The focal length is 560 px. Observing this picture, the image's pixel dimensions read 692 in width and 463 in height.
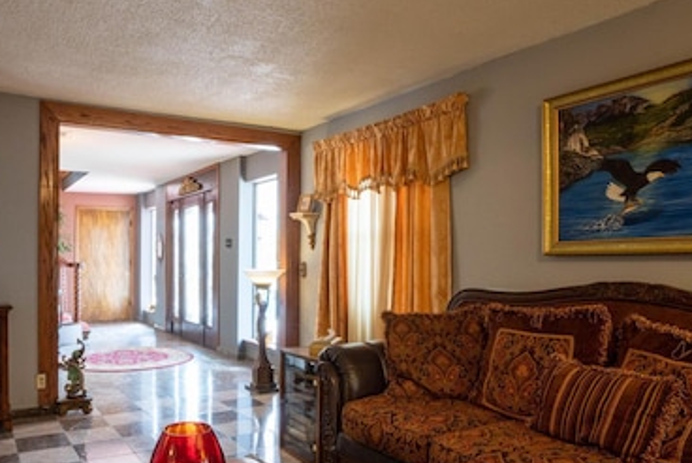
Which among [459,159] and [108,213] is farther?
[108,213]

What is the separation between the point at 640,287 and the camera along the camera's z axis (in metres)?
2.73

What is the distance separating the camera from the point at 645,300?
2685 mm

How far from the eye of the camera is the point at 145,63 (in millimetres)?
3508

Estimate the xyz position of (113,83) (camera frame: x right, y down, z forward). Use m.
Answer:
(-1.63, -1.03, 3.90)

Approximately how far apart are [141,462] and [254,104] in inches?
108

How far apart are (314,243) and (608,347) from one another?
2.99 meters

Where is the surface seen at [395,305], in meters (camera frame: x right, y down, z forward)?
(0.35, 0.55, 4.09)

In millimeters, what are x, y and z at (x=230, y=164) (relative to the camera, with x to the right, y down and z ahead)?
(-1457, -816, 6969)

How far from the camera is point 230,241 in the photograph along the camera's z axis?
6840 mm

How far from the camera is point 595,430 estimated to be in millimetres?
2181

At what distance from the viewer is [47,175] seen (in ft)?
13.8

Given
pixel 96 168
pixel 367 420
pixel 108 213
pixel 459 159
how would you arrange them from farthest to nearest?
1. pixel 108 213
2. pixel 96 168
3. pixel 459 159
4. pixel 367 420

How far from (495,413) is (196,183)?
5.92 meters

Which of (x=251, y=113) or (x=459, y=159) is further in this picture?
(x=251, y=113)

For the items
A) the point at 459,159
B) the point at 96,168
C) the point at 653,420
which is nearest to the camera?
the point at 653,420

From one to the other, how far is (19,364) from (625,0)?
448cm

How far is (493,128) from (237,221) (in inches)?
153

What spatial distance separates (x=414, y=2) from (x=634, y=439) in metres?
2.09

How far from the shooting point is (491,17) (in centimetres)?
299

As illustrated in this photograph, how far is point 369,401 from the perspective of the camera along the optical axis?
112 inches

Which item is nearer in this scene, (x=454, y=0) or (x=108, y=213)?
(x=454, y=0)

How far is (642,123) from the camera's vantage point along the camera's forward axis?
2834 mm
